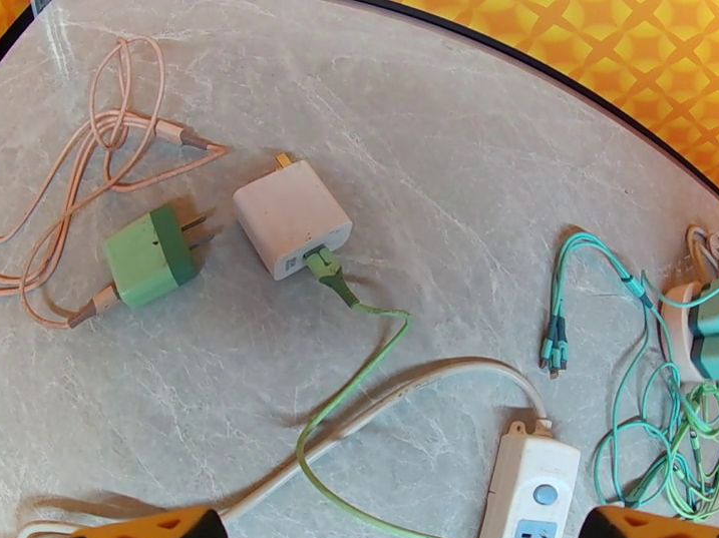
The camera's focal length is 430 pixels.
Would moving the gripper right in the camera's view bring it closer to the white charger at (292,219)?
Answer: No.
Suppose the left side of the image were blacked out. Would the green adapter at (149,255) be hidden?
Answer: Yes.
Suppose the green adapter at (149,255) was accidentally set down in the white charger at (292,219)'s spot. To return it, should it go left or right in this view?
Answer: Left.
